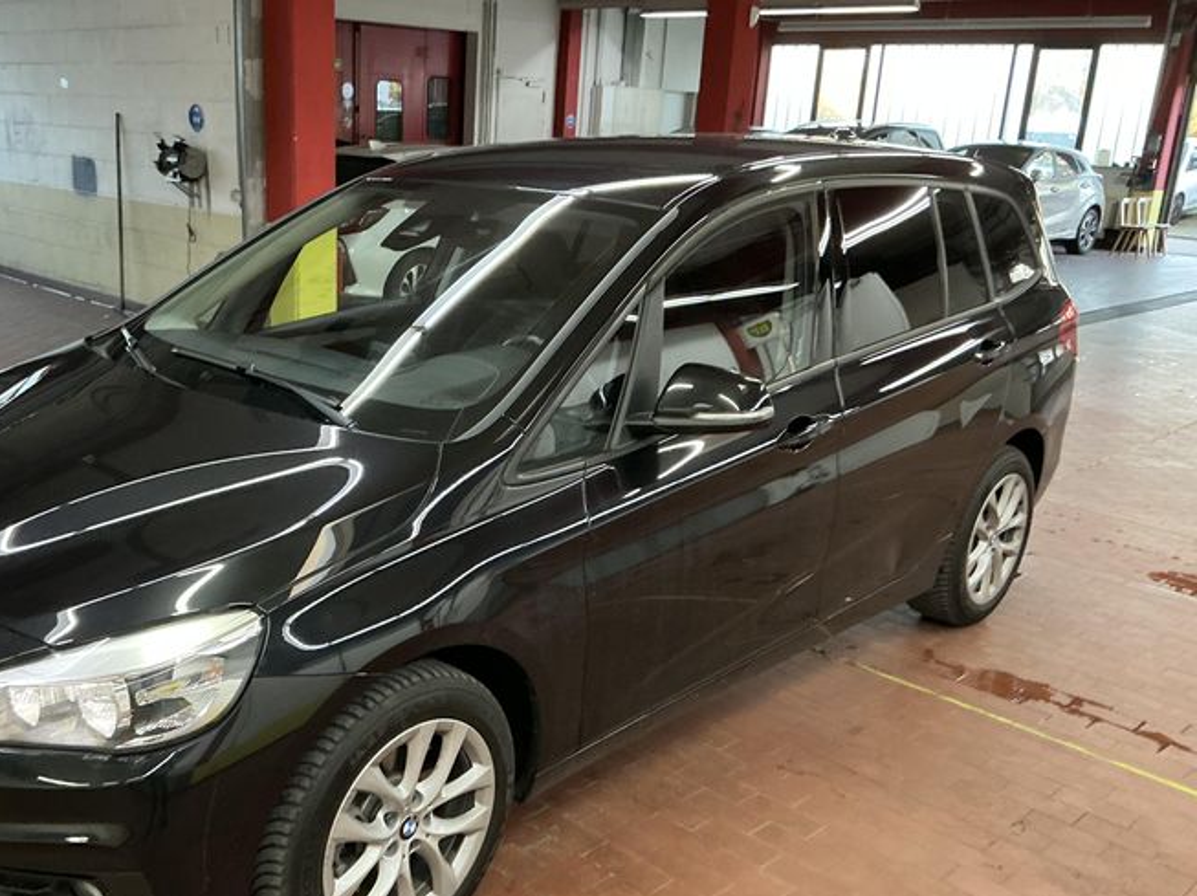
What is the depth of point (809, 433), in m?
2.970
